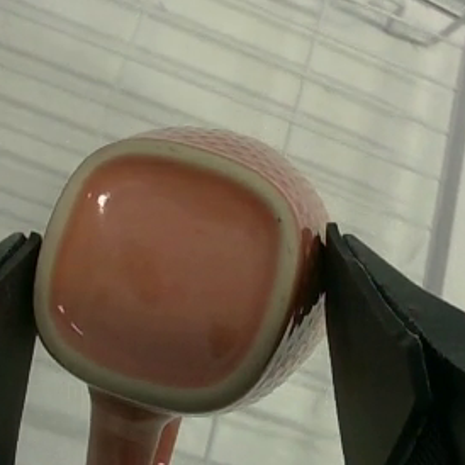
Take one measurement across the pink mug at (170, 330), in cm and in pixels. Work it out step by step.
Actual size ≈ 5.2 cm
Endpoints: (50, 220), (248, 401)
Size in the image = √((248 − 50)² + (401 − 220)²) = 268 px
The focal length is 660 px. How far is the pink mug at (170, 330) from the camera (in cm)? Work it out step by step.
Depth = focal length × actual size / size in the image = 660 × 5.2 / 268 = 12.8 cm
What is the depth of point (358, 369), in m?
0.110
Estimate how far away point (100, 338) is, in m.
0.126
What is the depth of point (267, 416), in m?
0.323
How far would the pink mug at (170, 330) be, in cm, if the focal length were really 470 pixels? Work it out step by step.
Depth = focal length × actual size / size in the image = 470 × 5.2 / 268 = 9.1 cm
